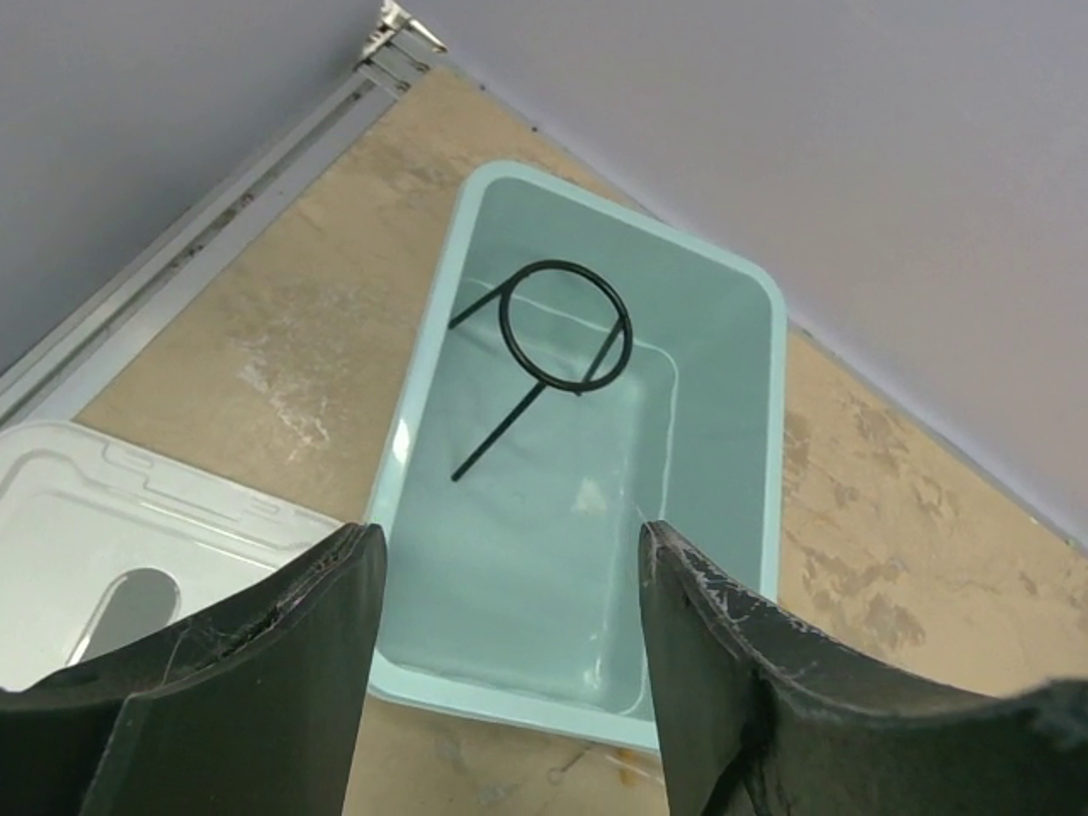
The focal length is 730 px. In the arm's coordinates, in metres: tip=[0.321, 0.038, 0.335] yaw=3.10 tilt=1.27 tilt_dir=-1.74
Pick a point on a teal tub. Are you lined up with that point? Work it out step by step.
Teal tub: pixel (760, 444)
Where the gripper would land if lowered vertically: (320, 666)
Error right in the picture ≈ 0.216 m
Error up in the picture ≈ 0.118 m
Picture right, in the arm's axes = (cos(yaw), sin(yaw)) = (cos(3.10), sin(3.10)) = (-0.999, 0.042)
Picture up, in the arm's axes = (-sin(yaw), cos(yaw)) = (-0.042, -0.999)
Move = error right × picture right + error up × picture up = 0.216 × (-0.999, 0.042) + 0.118 × (-0.042, -0.999) = (-0.221, -0.109) m
New position = tip + move = (0.321, 0.038) + (-0.221, -0.109) = (0.100, -0.071) m
Length of the move = √((-0.221)² + (-0.109)²) = 0.246 m
Lined up (within 0.02 m)? 0.246 ≥ 0.02, so no
